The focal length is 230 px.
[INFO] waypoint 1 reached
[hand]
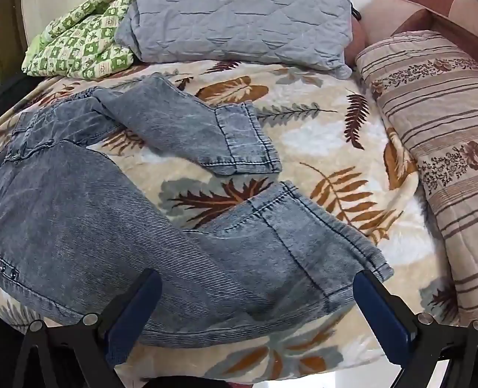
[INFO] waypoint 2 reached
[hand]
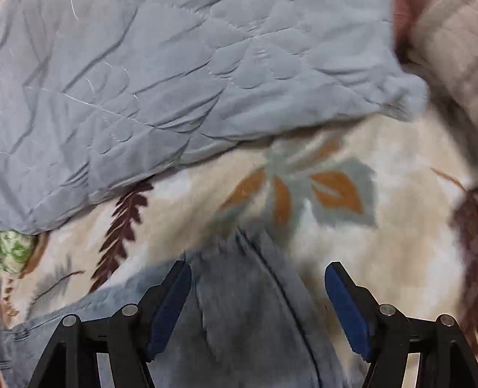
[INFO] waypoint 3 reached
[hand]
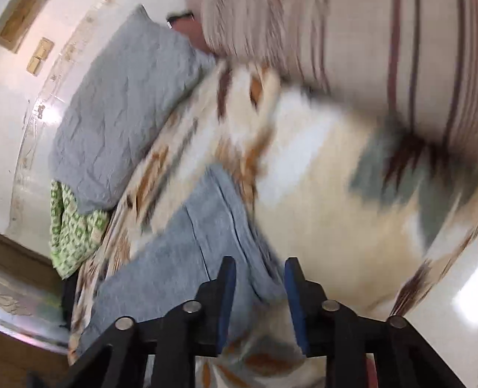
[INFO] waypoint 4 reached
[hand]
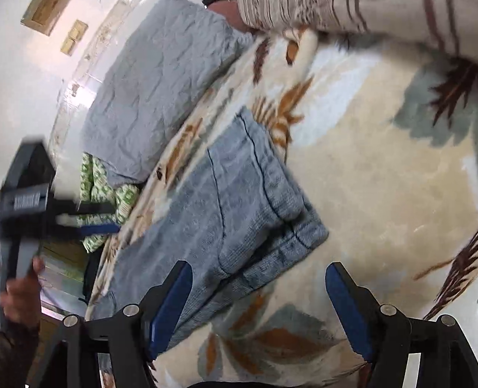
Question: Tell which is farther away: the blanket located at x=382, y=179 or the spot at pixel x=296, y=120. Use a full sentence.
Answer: Measured from the camera, the farther of the blanket located at x=382, y=179 and the spot at pixel x=296, y=120 is the spot at pixel x=296, y=120.

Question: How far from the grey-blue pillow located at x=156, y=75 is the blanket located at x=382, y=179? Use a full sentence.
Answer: The distance separating the blanket located at x=382, y=179 and the grey-blue pillow located at x=156, y=75 is roughly 66.7 centimetres.

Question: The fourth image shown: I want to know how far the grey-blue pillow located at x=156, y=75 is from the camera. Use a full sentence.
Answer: The distance from the camera to the grey-blue pillow located at x=156, y=75 is 58.1 centimetres.

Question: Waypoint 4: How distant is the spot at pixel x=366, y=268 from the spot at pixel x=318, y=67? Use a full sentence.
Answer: The segment joining the spot at pixel x=318, y=67 and the spot at pixel x=366, y=268 has a length of 19.6 centimetres.

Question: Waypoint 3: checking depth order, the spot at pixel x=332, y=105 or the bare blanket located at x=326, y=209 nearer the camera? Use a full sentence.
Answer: Depth-wise, of the spot at pixel x=332, y=105 and the bare blanket located at x=326, y=209, the nearer is the bare blanket located at x=326, y=209.

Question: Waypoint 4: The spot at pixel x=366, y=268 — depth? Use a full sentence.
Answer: The spot at pixel x=366, y=268 lies at roughly 10.6 centimetres from the camera.

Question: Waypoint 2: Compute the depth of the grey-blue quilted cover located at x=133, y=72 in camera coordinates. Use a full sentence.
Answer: From the lens, the grey-blue quilted cover located at x=133, y=72 is about 15.3 centimetres away.

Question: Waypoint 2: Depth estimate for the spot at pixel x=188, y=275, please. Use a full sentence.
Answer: The camera's distance to the spot at pixel x=188, y=275 comes out to 10.9 centimetres.

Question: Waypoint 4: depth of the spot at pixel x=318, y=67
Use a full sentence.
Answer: Measured from the camera, the spot at pixel x=318, y=67 is 20.0 centimetres away.

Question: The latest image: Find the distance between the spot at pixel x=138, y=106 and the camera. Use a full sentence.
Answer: The estimated depth of the spot at pixel x=138, y=106 from the camera is 61.8 centimetres.

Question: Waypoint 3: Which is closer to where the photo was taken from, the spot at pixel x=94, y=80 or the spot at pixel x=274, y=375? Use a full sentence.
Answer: Looking at the spot at pixel x=94, y=80 and the spot at pixel x=274, y=375, the camera sits closer to the spot at pixel x=274, y=375.

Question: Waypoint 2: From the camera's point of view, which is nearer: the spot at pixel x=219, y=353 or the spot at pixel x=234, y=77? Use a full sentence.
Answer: Depth-wise, of the spot at pixel x=219, y=353 and the spot at pixel x=234, y=77, the nearer is the spot at pixel x=219, y=353.

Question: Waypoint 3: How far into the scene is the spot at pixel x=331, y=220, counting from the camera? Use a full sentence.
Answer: Measured from the camera, the spot at pixel x=331, y=220 is 15.4 centimetres away.

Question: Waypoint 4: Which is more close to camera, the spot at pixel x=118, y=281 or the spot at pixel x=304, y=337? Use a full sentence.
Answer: Looking at the spot at pixel x=118, y=281 and the spot at pixel x=304, y=337, what sits nearer the lens is the spot at pixel x=304, y=337.

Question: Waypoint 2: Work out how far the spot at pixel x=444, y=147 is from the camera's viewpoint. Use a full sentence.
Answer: The camera's distance to the spot at pixel x=444, y=147 comes out to 14.3 centimetres.

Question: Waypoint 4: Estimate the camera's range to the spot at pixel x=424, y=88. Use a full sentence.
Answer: Measured from the camera, the spot at pixel x=424, y=88 is 10.0 centimetres away.

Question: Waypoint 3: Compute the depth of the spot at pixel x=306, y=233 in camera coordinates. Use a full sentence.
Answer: The camera is separated from the spot at pixel x=306, y=233 by 16.5 centimetres.

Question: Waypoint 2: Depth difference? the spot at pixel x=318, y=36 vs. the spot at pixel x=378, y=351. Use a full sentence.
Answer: The difference in camera distance, the spot at pixel x=318, y=36 minus the spot at pixel x=378, y=351, is 9.0 centimetres.

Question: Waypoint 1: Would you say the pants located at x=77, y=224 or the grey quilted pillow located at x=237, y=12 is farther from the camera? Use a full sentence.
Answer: Of the pants located at x=77, y=224 and the grey quilted pillow located at x=237, y=12, the one with the larger depth is the grey quilted pillow.

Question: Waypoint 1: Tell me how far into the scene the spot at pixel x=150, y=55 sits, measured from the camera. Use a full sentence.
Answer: The spot at pixel x=150, y=55 has a depth from the camera of 48.3 centimetres.

